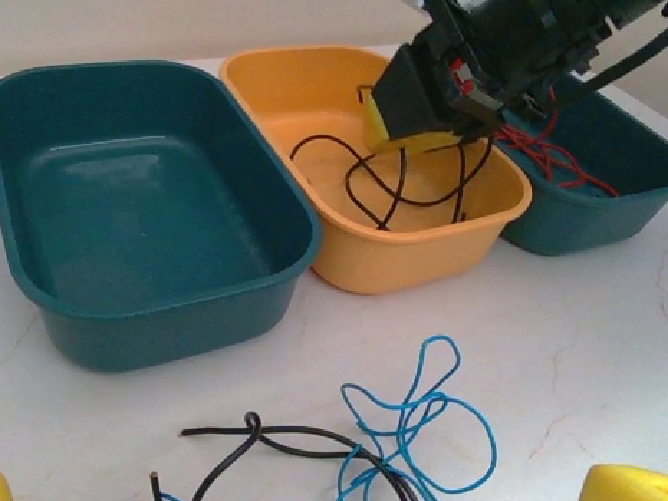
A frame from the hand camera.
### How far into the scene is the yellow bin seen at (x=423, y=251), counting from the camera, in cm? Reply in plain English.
35.0 cm, roughly.

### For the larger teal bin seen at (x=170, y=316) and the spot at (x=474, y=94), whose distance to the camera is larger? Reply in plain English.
I'd go with the spot at (x=474, y=94).

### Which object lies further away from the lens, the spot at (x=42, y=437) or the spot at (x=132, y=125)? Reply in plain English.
The more distant is the spot at (x=132, y=125).

